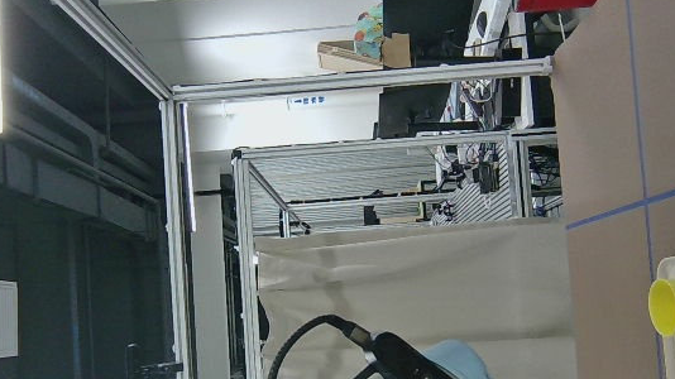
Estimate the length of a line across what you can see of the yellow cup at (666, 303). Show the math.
Physical span: about 7.3 cm
Edges: (663, 280), (671, 335)
Apparent span = sqrt((671 - 663)^2 + (335 - 280)^2) = 56 px
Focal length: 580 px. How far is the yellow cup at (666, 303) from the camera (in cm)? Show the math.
Distance = focal length * physical span / apparent span = 580 * 7.3 / 56 = 75.6 cm
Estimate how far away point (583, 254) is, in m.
1.257
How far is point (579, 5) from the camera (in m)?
1.202
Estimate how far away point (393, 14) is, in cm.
206.4
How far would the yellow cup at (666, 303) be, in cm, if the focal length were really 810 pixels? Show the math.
Distance = focal length * physical span / apparent span = 810 * 7.3 / 56 = 105.6 cm
